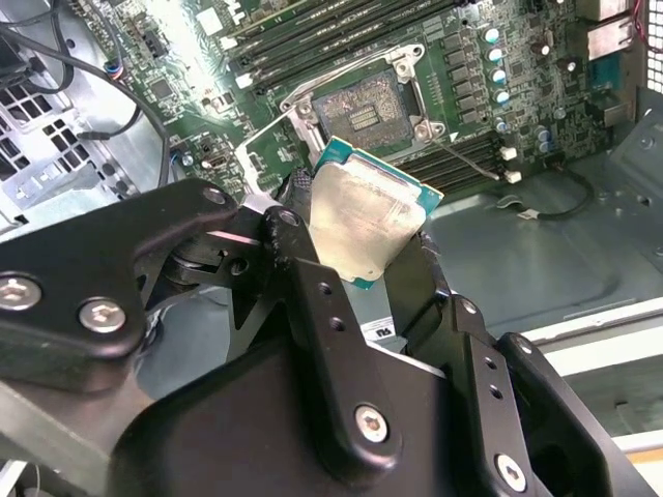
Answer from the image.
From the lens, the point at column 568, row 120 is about 0.289 m away.
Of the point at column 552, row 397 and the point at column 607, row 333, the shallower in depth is the point at column 552, row 397.
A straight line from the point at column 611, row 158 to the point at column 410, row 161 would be 0.128 m long.
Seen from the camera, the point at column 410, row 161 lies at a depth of 0.307 m.
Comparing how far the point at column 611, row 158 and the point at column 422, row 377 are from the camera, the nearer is the point at column 422, row 377.
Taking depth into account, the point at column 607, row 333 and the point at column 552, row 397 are 0.134 m apart.
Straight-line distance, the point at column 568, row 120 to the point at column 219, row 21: 0.247 m.
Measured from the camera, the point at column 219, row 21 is 0.256 m away.
